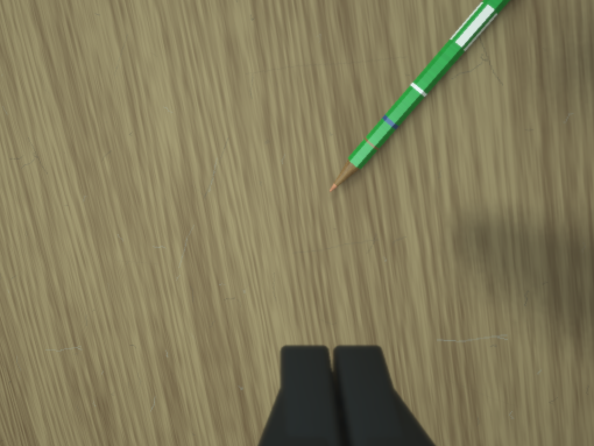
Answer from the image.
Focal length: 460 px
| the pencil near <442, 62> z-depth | 20.1 centimeters |
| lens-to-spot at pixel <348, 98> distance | 22.2 centimeters |
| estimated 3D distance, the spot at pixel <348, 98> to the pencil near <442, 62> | 4.4 centimeters |
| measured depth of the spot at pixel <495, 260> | 22.0 centimeters |
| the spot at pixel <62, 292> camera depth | 29.7 centimeters |
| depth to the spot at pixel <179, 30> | 23.7 centimeters |
